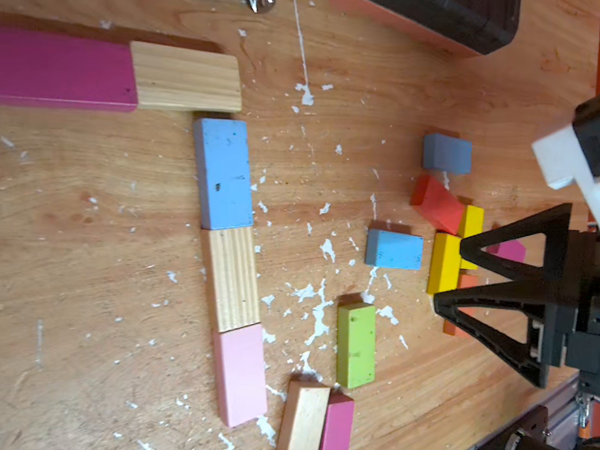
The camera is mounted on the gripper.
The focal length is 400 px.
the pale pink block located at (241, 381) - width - 3 cm
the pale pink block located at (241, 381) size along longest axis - 6 cm
